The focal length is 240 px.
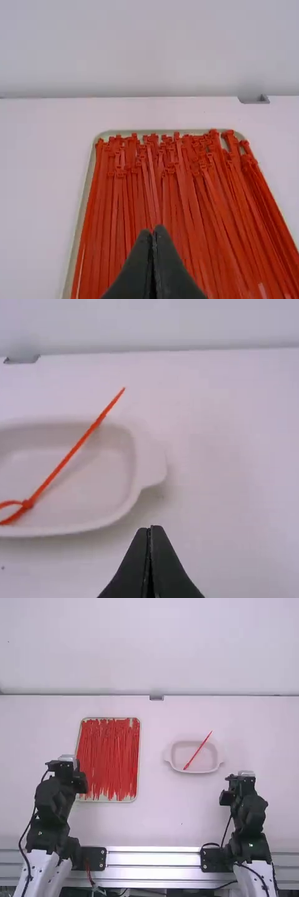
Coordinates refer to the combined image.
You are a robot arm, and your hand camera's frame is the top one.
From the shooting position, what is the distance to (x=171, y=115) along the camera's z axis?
493mm

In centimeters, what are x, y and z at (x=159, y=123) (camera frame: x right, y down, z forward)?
(1.9, -5.0, 47.0)

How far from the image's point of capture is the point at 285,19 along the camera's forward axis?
463mm

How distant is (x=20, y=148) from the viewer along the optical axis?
414 millimetres

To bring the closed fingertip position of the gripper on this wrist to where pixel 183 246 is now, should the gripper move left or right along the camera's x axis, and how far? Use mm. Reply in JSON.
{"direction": "right", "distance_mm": 38}

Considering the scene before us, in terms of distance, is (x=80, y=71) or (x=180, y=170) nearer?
(x=180, y=170)

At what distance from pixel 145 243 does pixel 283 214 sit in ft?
1.035

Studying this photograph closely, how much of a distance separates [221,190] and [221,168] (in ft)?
0.132

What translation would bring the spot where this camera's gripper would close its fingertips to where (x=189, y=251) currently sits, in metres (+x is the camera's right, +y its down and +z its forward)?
(0.045, 0.083, 0.183)

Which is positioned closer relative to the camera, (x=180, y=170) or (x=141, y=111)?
(x=180, y=170)

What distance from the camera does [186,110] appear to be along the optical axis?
1.651 ft

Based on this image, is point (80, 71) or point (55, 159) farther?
point (80, 71)

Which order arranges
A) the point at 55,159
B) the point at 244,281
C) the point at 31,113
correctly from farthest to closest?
the point at 31,113, the point at 55,159, the point at 244,281

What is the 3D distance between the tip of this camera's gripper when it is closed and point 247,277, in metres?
0.217

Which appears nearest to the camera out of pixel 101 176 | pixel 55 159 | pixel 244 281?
pixel 244 281

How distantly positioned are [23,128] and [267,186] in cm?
42.7

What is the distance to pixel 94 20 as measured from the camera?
0.457 m

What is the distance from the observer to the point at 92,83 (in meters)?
0.540

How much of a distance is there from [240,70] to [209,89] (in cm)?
7.7

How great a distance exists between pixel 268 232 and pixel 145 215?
0.154 metres

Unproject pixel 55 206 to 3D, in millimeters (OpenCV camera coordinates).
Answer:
(-128, 78, 329)

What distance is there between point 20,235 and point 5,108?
0.311m

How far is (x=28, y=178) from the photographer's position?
1.200ft

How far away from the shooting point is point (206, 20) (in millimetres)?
463

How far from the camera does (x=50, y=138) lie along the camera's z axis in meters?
0.434

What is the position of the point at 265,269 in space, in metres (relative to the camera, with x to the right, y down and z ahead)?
(0.128, 0.132, 0.262)

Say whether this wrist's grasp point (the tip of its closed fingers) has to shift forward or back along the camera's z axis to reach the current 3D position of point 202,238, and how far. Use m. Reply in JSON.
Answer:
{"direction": "forward", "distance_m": 0.193}
